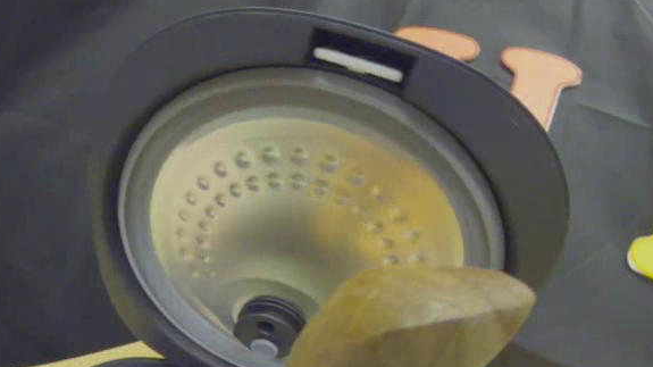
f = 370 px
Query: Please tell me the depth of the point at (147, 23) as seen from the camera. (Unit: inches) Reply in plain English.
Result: About 21.6 inches from the camera.
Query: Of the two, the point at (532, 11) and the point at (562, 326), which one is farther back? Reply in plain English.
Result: The more distant is the point at (532, 11).
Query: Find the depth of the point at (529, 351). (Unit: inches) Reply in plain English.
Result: It's roughly 16.7 inches from the lens.
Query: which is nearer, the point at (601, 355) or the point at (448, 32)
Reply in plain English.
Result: Closer: the point at (601, 355)
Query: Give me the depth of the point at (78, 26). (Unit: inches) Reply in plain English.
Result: The point at (78, 26) sits about 21.8 inches away.
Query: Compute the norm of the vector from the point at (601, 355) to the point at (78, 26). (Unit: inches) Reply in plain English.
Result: I get 42.1 inches.
